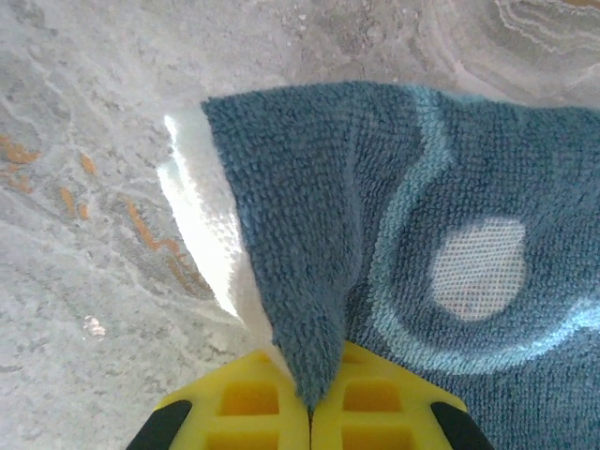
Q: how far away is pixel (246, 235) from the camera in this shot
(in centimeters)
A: 6.3 centimeters
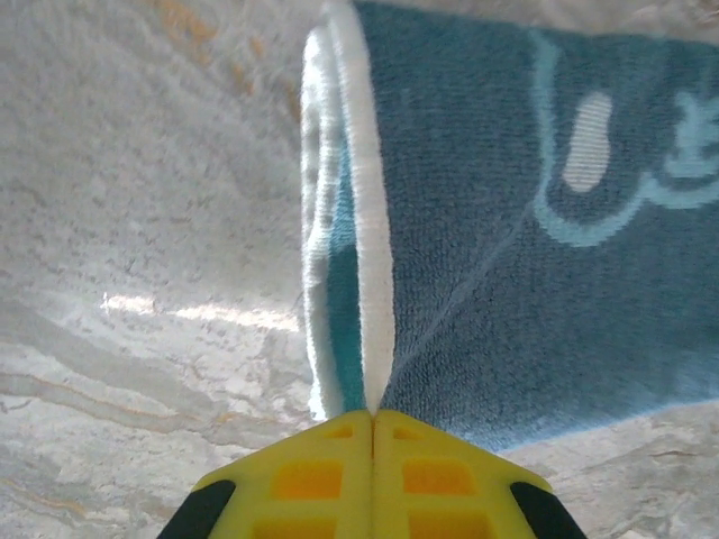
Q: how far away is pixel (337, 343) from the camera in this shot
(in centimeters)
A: 12.4 centimeters
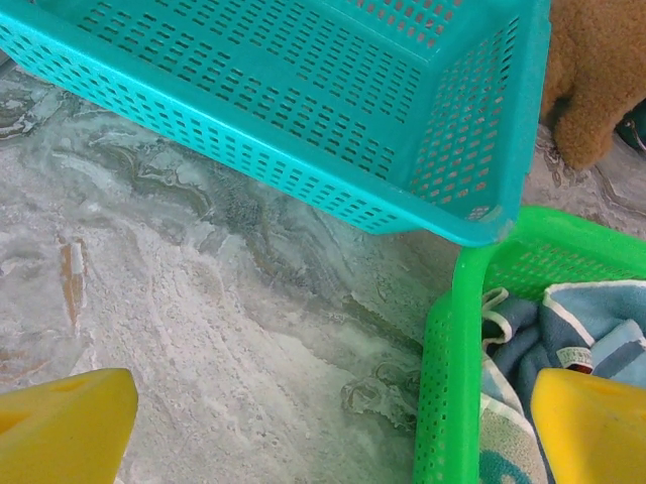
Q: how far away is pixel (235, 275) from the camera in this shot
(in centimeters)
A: 26.4 centimeters
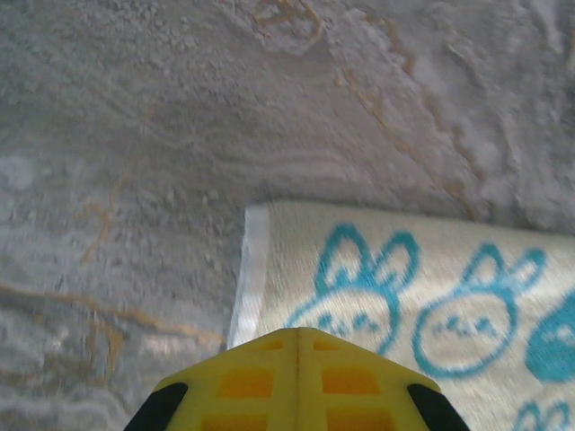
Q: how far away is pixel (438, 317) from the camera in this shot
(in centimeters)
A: 14.9 centimeters
